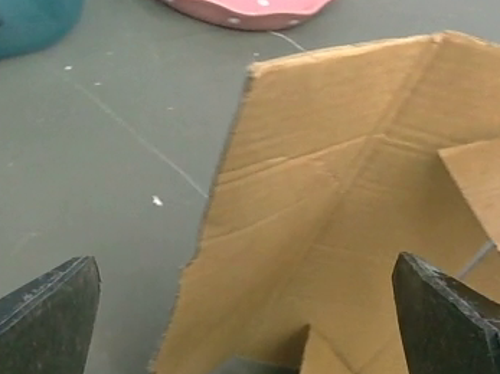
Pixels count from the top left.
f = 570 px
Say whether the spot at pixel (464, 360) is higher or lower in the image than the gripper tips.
lower

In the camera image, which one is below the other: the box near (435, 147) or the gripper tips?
the gripper tips

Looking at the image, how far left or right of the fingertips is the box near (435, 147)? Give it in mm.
55 to the right

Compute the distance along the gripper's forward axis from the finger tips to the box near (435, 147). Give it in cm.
3.4

